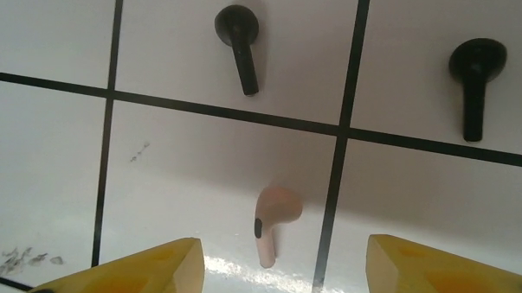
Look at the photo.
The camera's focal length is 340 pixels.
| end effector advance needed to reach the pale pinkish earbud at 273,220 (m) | 0.027 |
